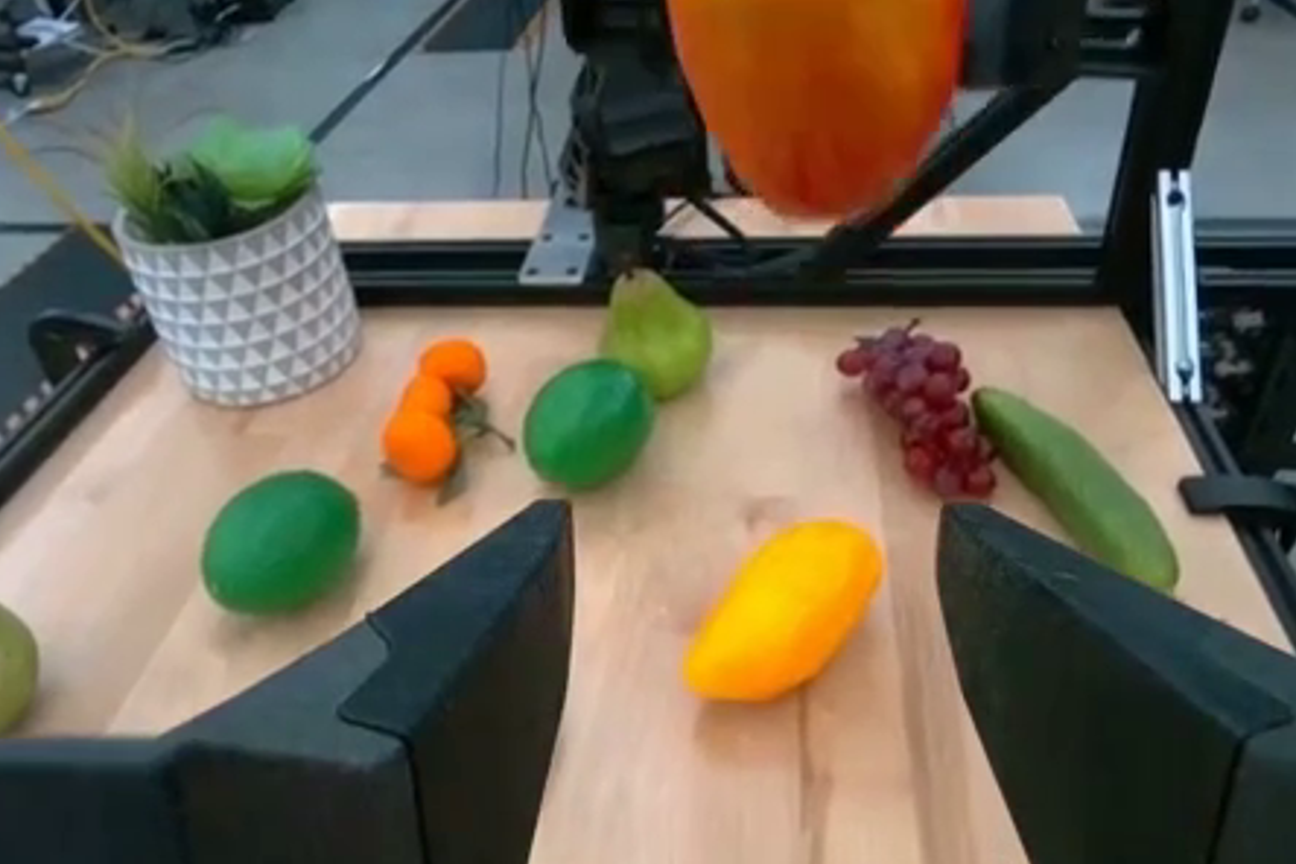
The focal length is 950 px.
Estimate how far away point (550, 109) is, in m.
3.36
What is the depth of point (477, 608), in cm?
7.6
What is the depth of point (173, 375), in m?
0.68
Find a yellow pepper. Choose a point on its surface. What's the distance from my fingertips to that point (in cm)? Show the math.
Where the fingertips would meet: at (754, 551), depth ≈ 11.0 cm
Yellow pepper: at (783, 608), depth ≈ 42.0 cm
Forward = object depth - fingertip depth = 42.0 - 11.0 = 31.0 cm
Right of the fingertips ≈ 4.2 cm
Down from the fingertips ≈ 8.0 cm
Straight-line distance = √(forward² + right² + down²) = √(31.0² + 4.2² + 8.0²) = 32.3 cm
